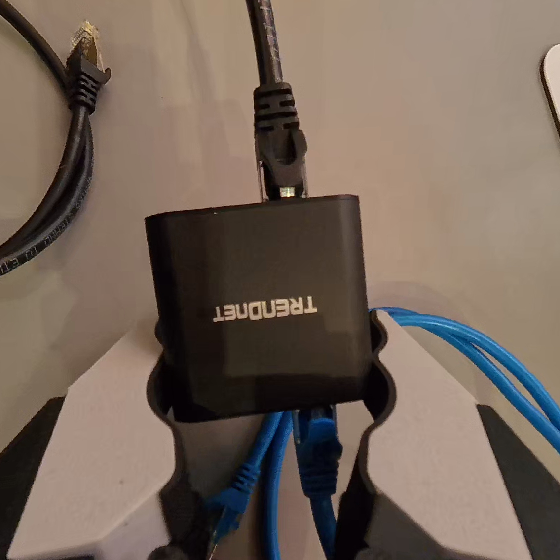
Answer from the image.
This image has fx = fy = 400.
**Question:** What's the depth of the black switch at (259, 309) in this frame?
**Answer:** It's 10 cm away.

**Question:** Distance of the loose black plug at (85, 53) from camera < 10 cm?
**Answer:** no

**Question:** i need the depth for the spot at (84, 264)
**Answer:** It's about 16 cm away.

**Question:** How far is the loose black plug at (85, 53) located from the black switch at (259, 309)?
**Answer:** The distance is about 15 cm.

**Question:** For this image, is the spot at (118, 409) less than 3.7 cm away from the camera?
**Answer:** no

